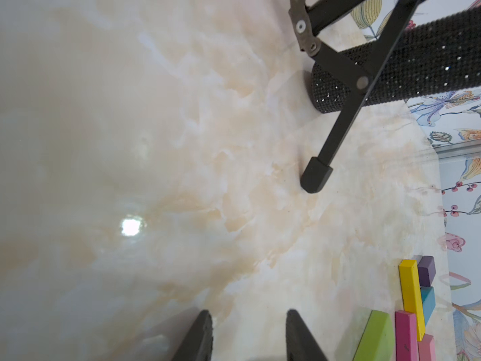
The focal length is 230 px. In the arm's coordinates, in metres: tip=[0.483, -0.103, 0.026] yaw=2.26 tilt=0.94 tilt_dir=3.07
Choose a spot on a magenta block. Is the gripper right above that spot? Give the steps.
Magenta block: pixel (406, 319)
Where the gripper would land: (227, 315)
Error right in the picture ≈ 0.257 m
Error up in the picture ≈ -0.058 m
Picture right, in the arm's axes = (cos(yaw), sin(yaw)) = (cos(2.26), sin(2.26)) = (-0.636, 0.772)
Picture up, in the arm's axes = (-sin(yaw), cos(yaw)) = (-0.772, -0.636)
Move = error right × picture right + error up × picture up = 0.257 × (-0.636, 0.772) + (-0.058) × (-0.772, -0.636) = (-0.119, 0.235) m
Target = tip + move = (0.483, -0.103) + (-0.119, 0.235) = (0.364, 0.132) m
Distance to move = √((-0.119)² + 0.235²) = 0.263 m
Lined up (within 0.02 m)? 0.263 ≥ 0.02, so no
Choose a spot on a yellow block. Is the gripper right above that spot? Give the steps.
Yellow block: pixel (410, 286)
Where the gripper would land: (227, 315)
Error right in the picture ≈ 0.290 m
Error up in the picture ≈ -0.027 m (measured in the arm's xy plane; from this camera angle, the point appears above the landing spot)
Picture right, in the arm's axes = (cos(yaw), sin(yaw)) = (cos(2.26), sin(2.26)) = (-0.636, 0.772)
Picture up, in the arm's axes = (-sin(yaw), cos(yaw)) = (-0.772, -0.636)
Move = error right × picture right + error up × picture up = 0.290 × (-0.636, 0.772) + (-0.027) × (-0.772, -0.636) = (-0.164, 0.241) m
Target = tip + move = (0.483, -0.103) + (-0.164, 0.241) = (0.319, 0.138) m
Distance to move = √((-0.164)² + 0.241²) = 0.292 m
Lined up (within 0.02 m)? 0.292 ≥ 0.02, so no
